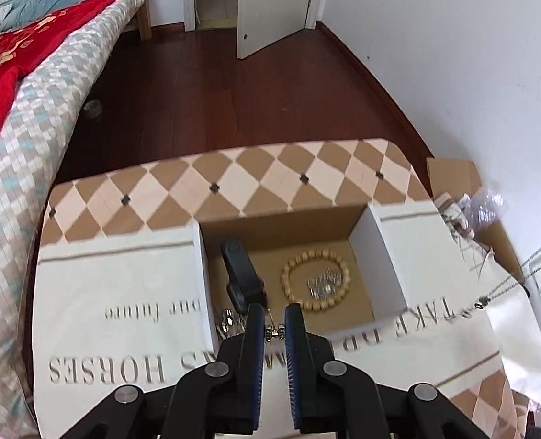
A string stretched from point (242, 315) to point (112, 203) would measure 8.9 inches.
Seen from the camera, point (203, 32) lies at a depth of 66.5 inches.
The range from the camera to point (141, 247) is 12.6 inches.
